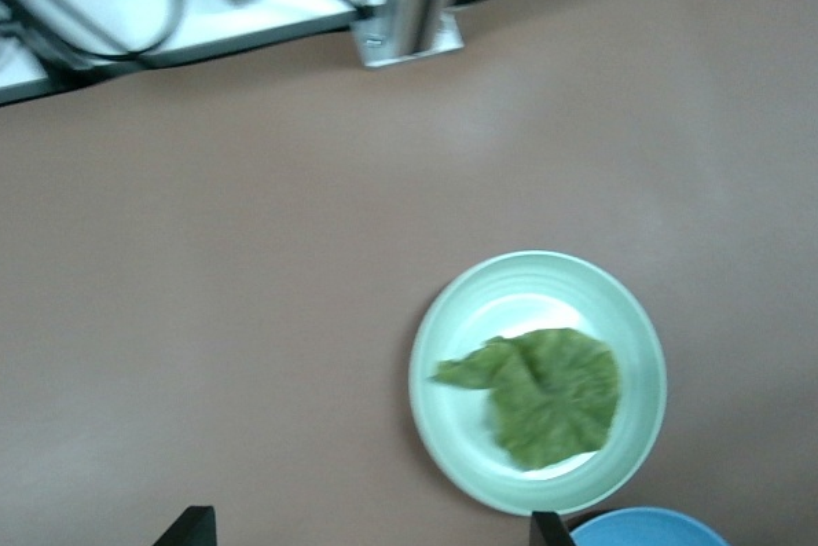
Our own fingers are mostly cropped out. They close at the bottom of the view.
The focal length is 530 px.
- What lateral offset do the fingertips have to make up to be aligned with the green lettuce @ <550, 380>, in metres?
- right 0.119 metres
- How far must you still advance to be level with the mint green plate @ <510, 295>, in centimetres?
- 26.3 centimetres
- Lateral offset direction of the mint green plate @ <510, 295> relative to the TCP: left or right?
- right
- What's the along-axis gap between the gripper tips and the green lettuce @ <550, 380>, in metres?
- 0.244 metres
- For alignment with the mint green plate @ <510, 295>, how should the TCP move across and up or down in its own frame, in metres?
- right 0.091 metres, up 0.071 metres
